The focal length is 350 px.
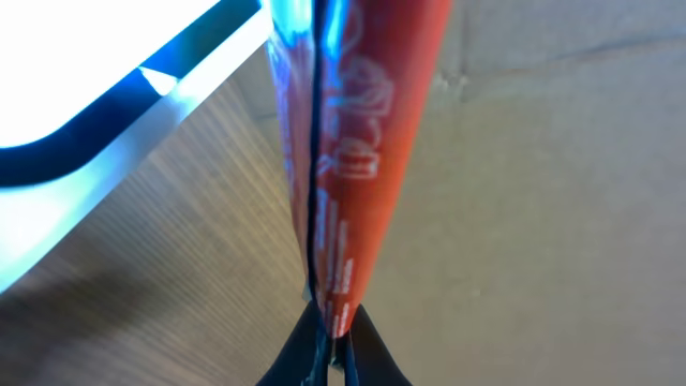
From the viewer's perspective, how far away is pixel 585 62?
0.16 meters

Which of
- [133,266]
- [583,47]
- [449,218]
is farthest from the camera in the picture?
[449,218]

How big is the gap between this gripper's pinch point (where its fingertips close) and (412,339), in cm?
33.1

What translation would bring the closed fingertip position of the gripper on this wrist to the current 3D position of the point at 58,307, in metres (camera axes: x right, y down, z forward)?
(-0.088, 0.001, 0.013)

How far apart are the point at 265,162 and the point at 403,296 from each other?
19.5 centimetres

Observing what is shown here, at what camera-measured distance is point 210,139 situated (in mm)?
172

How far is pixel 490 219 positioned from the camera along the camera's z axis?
0.779 feet

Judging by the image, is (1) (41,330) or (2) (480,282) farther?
(2) (480,282)

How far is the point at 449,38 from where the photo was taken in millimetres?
165

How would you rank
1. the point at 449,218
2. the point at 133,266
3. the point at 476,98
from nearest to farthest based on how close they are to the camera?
1. the point at 133,266
2. the point at 476,98
3. the point at 449,218

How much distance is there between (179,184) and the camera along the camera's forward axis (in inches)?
6.04

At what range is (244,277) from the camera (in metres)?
0.19

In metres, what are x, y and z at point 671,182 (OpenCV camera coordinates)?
(0.182, -0.005, 0.189)

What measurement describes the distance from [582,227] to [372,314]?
0.22 m

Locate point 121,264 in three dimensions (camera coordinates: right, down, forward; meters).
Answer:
(-0.080, 0.027, 0.126)

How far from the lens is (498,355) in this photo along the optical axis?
14.57 inches

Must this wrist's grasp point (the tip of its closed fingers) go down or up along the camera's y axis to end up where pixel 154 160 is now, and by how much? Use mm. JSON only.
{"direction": "up", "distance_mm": 48}

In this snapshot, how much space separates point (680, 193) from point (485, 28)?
0.15 metres

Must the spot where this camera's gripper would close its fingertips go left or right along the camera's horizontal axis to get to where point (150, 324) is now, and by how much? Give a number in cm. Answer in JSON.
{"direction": "left", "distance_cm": 7.4}

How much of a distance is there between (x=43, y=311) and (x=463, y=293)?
286mm

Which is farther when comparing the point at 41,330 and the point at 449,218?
the point at 449,218

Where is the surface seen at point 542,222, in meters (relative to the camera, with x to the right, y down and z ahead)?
(0.135, 0.021, 0.229)

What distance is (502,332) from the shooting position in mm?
335

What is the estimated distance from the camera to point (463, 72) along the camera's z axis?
0.17 meters

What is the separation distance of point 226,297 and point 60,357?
7.3 centimetres

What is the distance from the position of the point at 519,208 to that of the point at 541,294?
4.04 inches

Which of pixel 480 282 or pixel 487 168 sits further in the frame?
pixel 480 282
